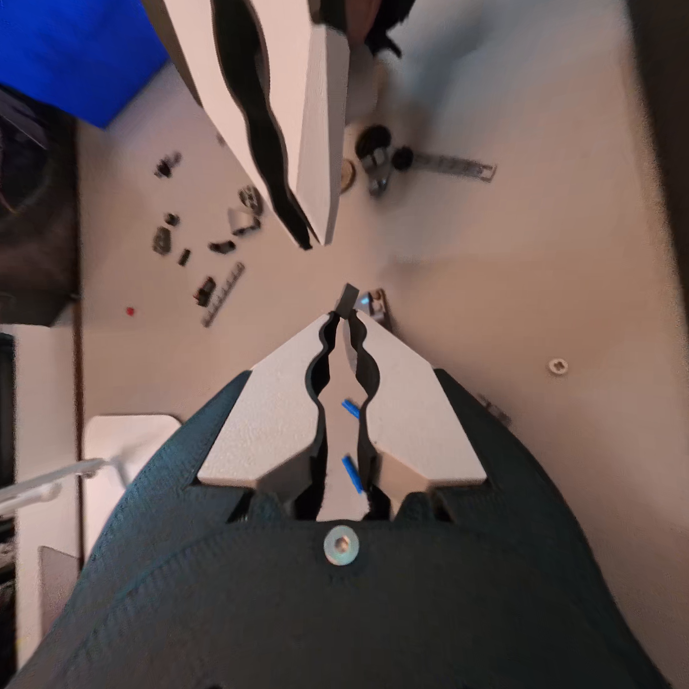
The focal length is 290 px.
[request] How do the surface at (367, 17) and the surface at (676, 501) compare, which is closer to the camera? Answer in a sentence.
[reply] The surface at (367, 17) is nearer the lens.
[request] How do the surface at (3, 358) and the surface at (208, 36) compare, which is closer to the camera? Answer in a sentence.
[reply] The surface at (208, 36) is nearer the lens.
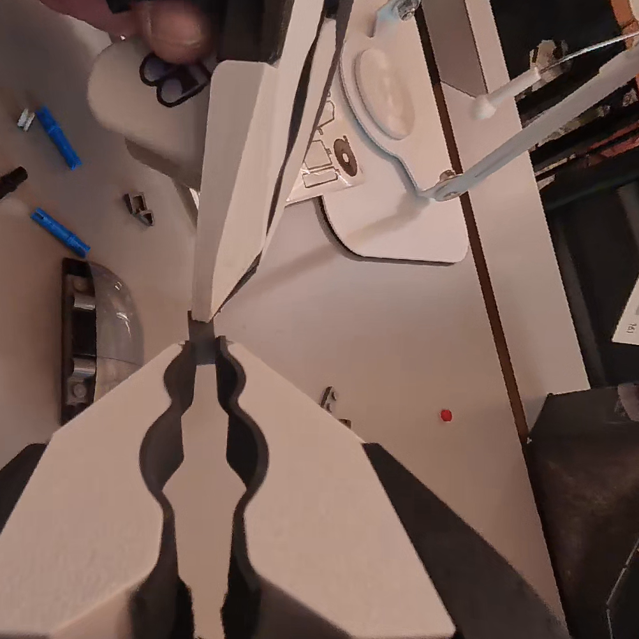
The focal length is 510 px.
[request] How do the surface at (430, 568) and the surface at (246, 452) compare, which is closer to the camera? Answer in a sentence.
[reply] The surface at (430, 568) is nearer the lens.
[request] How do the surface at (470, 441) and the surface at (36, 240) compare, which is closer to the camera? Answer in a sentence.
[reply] The surface at (36, 240) is nearer the lens.
